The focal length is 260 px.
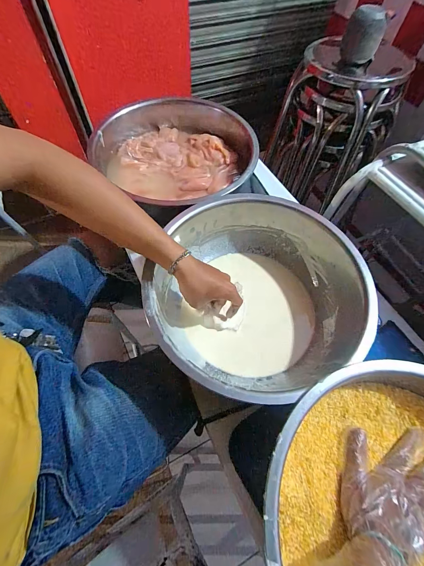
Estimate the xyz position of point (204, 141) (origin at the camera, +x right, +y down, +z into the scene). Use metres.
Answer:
(-0.019, -0.357, 0.669)

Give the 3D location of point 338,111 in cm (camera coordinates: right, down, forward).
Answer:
(35.3, -47.8, 73.7)

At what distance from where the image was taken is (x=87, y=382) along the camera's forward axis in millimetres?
413

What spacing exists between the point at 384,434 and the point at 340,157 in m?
0.772

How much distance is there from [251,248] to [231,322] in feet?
0.585

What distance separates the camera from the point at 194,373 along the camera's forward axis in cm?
34.7

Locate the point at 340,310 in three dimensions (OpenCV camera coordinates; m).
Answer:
(0.235, 0.050, 0.484)

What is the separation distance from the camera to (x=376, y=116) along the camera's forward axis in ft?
2.420

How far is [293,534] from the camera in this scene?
31.8 cm

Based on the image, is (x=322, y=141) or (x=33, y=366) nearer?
(x=33, y=366)

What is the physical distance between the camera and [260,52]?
0.504 metres

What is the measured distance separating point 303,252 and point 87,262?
0.485 meters

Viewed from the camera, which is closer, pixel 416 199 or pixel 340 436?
pixel 340 436

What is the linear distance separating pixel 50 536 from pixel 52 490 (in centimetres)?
5.4

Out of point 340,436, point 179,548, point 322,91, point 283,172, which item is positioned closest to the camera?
point 340,436

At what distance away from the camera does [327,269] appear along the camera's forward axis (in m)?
0.513

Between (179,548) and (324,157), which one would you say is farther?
(324,157)

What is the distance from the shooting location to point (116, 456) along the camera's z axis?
37.4 cm

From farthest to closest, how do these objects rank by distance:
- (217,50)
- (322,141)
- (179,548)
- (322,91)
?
(322,141) > (322,91) > (217,50) > (179,548)

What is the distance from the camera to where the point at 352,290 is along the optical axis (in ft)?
1.549

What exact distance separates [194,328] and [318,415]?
28.7 cm

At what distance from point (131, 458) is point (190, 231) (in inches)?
15.22

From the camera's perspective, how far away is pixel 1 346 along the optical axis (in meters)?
0.340
